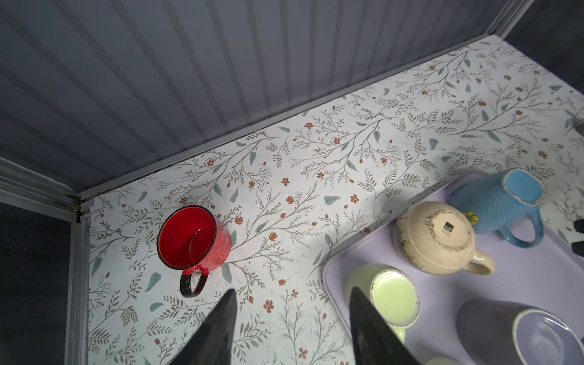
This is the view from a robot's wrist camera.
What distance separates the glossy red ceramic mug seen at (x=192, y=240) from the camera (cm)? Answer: approx. 37.5 centimeters
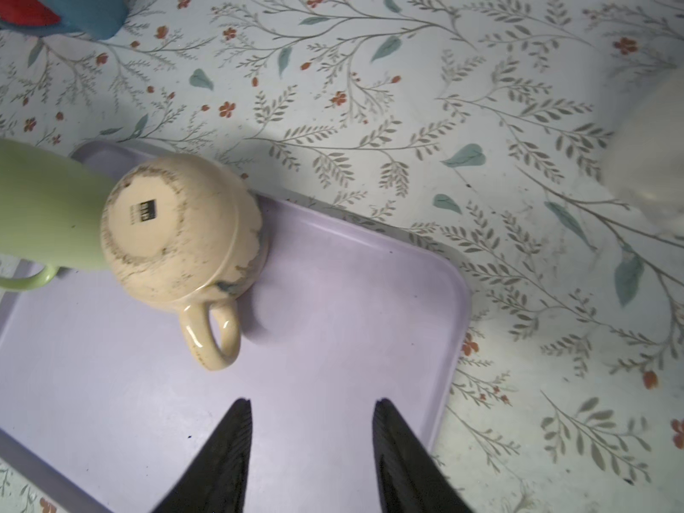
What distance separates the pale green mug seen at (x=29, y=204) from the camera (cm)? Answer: approx. 16.4 centimeters
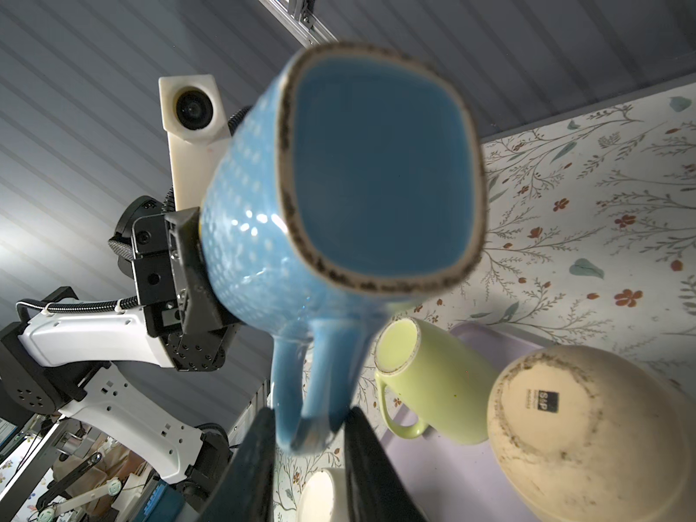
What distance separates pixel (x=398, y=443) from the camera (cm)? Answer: approx. 35.2 centimeters
